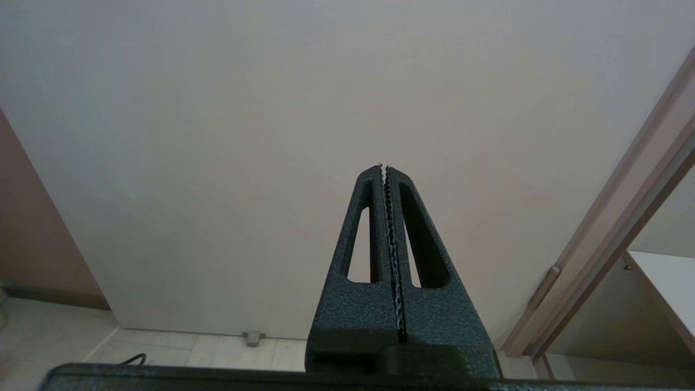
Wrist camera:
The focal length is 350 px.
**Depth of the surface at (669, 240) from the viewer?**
0.554 metres

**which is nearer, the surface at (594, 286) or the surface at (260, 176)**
The surface at (260, 176)

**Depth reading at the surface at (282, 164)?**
0.530 metres

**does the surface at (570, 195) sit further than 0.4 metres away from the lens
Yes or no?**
Yes

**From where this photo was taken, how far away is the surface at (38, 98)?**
0.484 metres

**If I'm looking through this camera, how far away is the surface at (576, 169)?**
0.512 metres

